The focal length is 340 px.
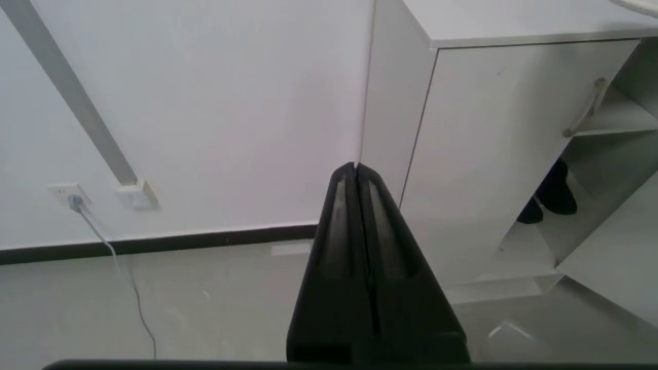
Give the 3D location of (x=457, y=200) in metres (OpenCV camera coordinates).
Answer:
(0.219, 0.019, 0.568)

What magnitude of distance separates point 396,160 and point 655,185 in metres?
0.501

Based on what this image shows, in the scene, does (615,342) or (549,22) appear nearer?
(549,22)

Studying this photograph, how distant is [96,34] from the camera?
57.1cm

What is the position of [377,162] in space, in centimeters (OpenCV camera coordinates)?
(9.8, -5.3, 66.5)

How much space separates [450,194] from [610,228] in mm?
444

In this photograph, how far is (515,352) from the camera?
34.95 inches

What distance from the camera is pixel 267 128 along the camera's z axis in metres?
0.755

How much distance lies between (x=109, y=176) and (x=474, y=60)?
824 mm

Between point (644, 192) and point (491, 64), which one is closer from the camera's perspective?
point (491, 64)

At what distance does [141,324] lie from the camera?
0.924m

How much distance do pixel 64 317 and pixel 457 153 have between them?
111.2 centimetres

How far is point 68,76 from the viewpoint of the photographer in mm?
611

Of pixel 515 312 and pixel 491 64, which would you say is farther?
pixel 515 312

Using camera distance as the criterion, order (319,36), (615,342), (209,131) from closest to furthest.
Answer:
1. (319,36)
2. (209,131)
3. (615,342)

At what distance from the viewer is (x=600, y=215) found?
2.408ft

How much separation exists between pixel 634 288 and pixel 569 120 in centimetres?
56.5

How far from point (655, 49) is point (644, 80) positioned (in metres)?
0.054

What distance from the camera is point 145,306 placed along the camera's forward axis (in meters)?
0.953

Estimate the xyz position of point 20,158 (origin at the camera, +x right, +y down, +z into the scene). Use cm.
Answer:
(-69.2, -7.0, 74.4)

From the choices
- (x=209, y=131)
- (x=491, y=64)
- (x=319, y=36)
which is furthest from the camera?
(x=209, y=131)

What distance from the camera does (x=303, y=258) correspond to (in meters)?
1.006

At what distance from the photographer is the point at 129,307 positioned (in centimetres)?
95.1
